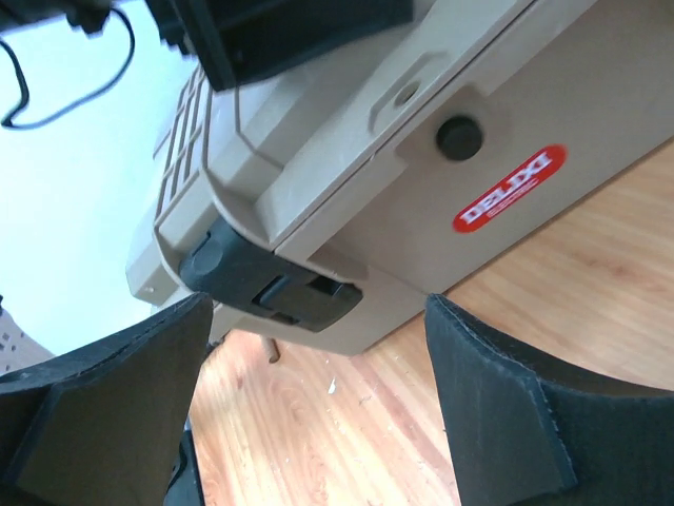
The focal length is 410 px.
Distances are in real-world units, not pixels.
> distance the spot at (378, 39) and the spot at (618, 32)
11.2 cm
> Please estimate how far the spot at (16, 260) lies from the spot at (586, 64).
87.8 cm
> The spot at (378, 39): more than 9 cm from the lens or not? (yes/no)
Yes
